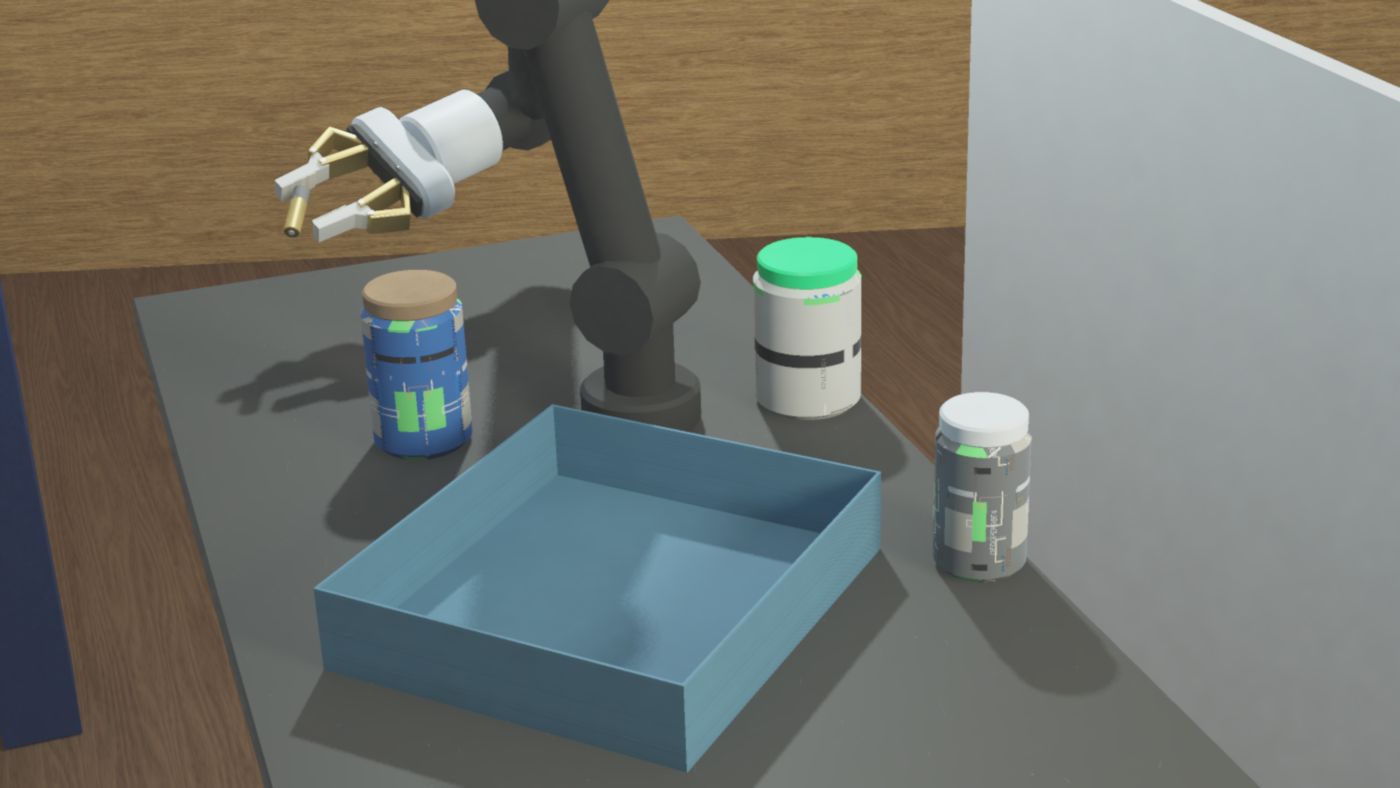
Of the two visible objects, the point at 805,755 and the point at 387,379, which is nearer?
the point at 805,755

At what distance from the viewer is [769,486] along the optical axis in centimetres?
153.3

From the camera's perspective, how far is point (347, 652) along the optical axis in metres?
1.369

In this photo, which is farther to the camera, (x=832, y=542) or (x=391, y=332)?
(x=391, y=332)

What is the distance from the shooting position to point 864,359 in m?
3.880

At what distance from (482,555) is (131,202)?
3.064m

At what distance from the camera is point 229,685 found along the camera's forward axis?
2.941 meters

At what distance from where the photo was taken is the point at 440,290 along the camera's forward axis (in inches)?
63.91

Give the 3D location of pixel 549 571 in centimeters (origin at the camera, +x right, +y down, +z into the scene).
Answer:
(-10.8, 12.7, 148.9)

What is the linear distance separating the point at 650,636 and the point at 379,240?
3.122m

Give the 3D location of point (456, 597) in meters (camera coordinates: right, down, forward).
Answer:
(-0.171, 0.143, 1.460)

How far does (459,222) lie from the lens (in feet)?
14.481

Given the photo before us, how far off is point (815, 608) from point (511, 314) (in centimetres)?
60.9

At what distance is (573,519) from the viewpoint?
155.8cm

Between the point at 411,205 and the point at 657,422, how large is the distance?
13.02 inches

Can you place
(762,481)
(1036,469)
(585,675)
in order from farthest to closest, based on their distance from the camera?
(1036,469) → (762,481) → (585,675)

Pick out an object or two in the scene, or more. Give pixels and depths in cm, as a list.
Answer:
- battery (296, 211): 178.7 cm
- jar (416, 364): 161.9 cm

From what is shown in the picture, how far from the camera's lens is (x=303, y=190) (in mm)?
1804
